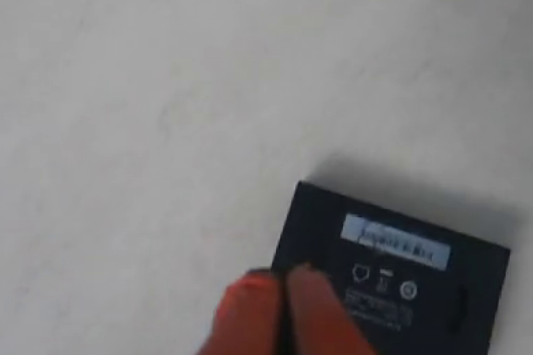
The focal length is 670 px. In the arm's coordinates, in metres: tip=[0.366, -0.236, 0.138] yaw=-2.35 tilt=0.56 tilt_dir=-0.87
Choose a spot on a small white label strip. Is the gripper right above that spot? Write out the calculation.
Small white label strip: at (395, 243)
Where the gripper would land: (261, 294)
Error right in the picture ≈ 0.050 m
Error up in the picture ≈ 0.019 m
Picture right, in the arm's axes = (cos(yaw), sin(yaw)) = (cos(-2.35), sin(-2.35)) = (-0.703, -0.711)
Picture up, in the arm's axes = (-sin(yaw), cos(yaw)) = (0.711, -0.703)
Move = error right × picture right + error up × picture up = 0.050 × (-0.703, -0.711) + 0.019 × (0.711, -0.703) = (-0.022, -0.049) m
New position = tip + move = (0.366, -0.236) + (-0.022, -0.049) = (0.344, -0.285) m
Distance to move = √((-0.022)² + (-0.049)²) = 0.054 m
Lined up (within 0.02 m)? 0.054 ≥ 0.02, so no
